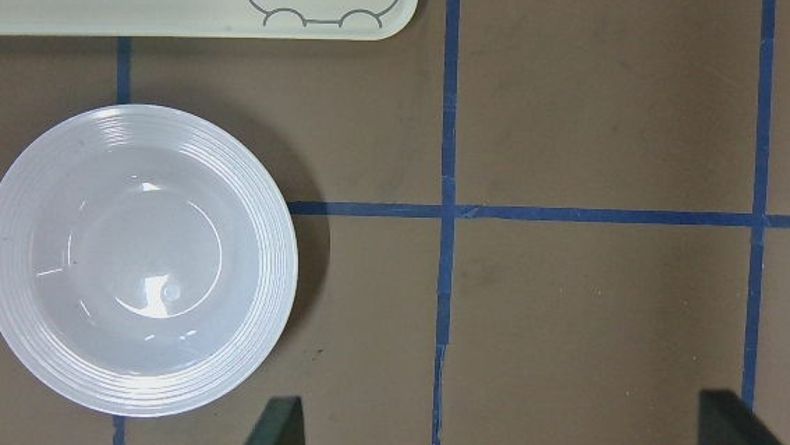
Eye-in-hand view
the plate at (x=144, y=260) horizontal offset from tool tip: Left by 24.2cm
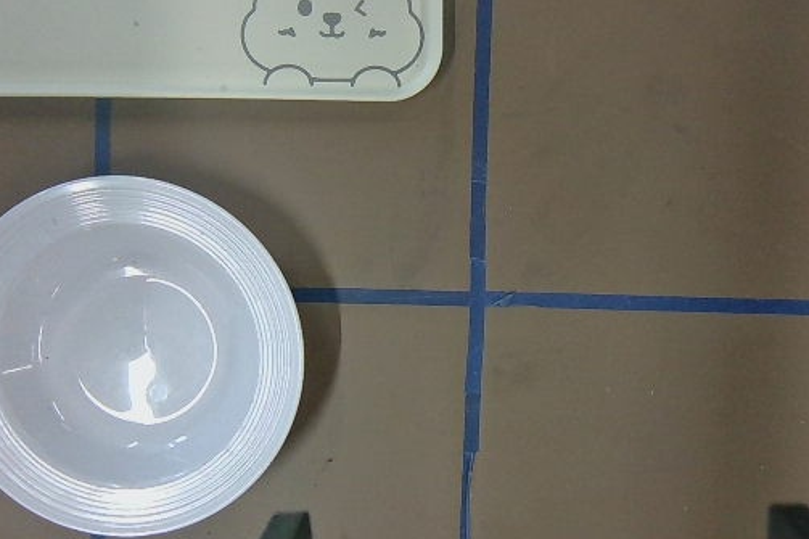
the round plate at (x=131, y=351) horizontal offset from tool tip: Left by 24.0cm
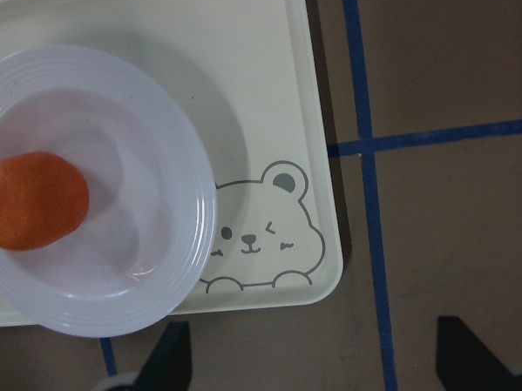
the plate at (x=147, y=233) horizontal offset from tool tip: Left by 12.1cm
